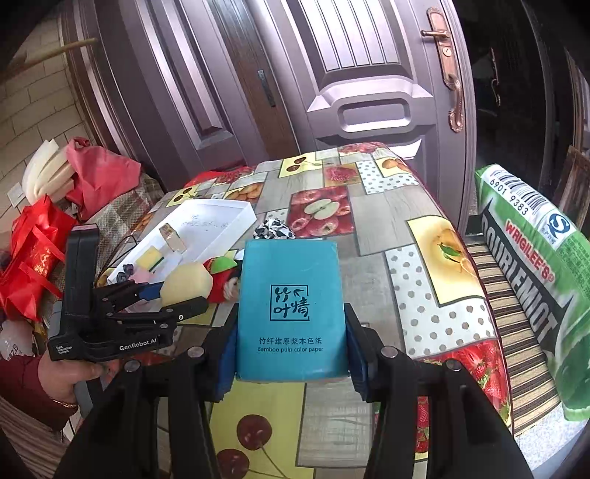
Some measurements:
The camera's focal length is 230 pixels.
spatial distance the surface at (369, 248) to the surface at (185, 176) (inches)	41.0
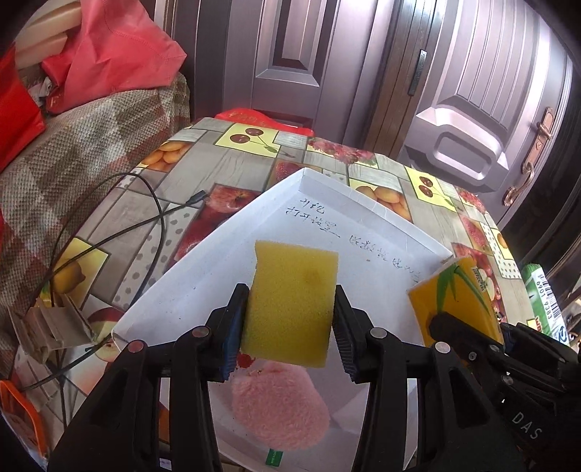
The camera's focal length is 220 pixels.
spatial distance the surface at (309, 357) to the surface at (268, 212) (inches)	8.3
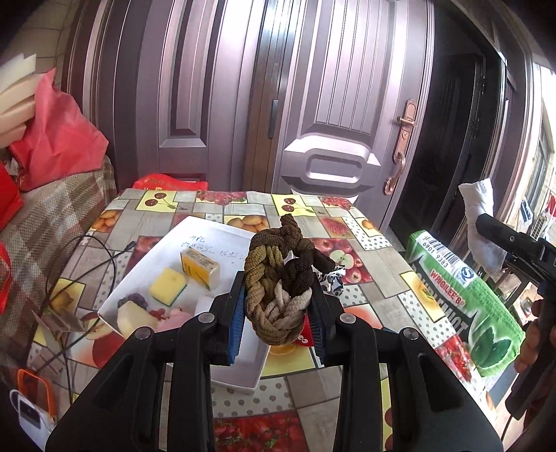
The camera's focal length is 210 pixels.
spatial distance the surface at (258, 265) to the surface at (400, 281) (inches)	18.7
